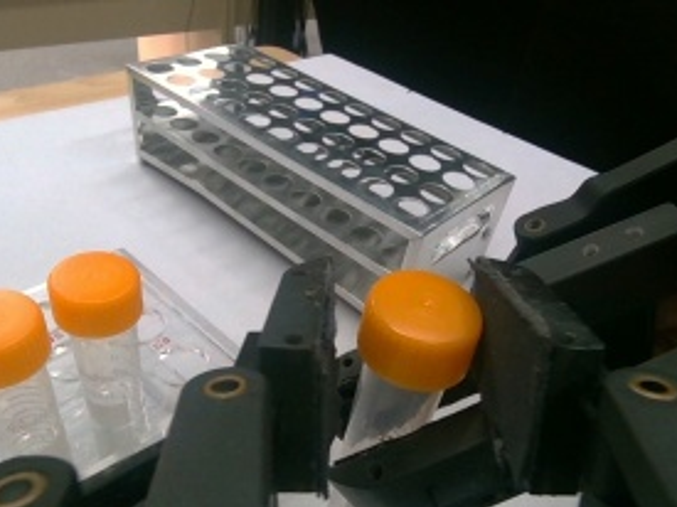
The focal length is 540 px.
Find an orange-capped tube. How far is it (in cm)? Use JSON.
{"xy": [419, 321], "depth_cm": 9.1}
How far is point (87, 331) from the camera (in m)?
0.13
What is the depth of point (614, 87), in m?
1.00
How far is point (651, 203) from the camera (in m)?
0.13
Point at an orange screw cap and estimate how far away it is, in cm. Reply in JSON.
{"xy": [94, 279], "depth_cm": 12.7}
